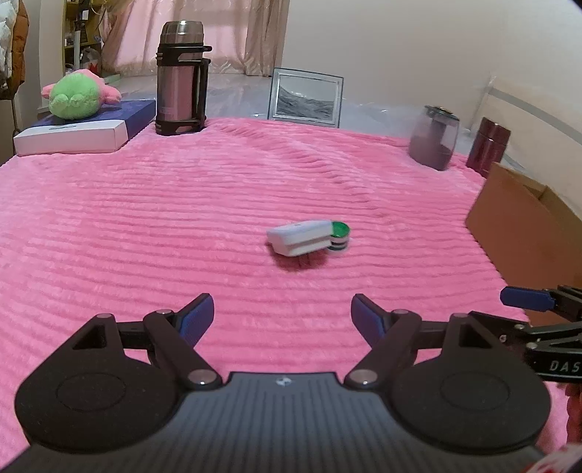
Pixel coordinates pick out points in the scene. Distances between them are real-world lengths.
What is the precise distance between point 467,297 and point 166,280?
0.361 m

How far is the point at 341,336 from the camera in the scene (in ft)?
0.800

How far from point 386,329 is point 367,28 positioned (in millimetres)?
1474

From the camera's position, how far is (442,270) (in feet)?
1.089

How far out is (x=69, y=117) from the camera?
46.9 centimetres

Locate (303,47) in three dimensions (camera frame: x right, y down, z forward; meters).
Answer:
(0.068, -0.908, 1.100)

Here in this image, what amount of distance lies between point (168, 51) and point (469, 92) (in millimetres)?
1646

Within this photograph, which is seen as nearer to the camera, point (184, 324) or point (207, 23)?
point (184, 324)

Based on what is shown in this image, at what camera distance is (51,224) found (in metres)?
0.289

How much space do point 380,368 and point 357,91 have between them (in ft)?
4.796

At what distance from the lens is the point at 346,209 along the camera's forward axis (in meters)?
0.414

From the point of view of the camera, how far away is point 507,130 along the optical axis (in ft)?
1.985

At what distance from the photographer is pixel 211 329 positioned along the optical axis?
0.232 meters

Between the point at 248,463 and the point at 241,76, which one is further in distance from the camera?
the point at 241,76

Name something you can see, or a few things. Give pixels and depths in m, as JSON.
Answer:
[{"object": "steel thermos", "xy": [182, 79], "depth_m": 0.527}, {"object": "plush toy", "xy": [79, 94], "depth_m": 0.444}, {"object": "pink blanket", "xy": [180, 219], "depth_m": 0.347}, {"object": "flat box", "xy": [75, 136], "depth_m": 0.451}, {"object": "dark jar", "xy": [434, 137], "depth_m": 0.617}, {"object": "small green-topped striped cylinder", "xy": [340, 237], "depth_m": 0.322}]

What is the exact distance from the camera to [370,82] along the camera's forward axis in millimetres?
1227

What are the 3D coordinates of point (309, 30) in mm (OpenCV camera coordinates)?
(95, -982, 1046)
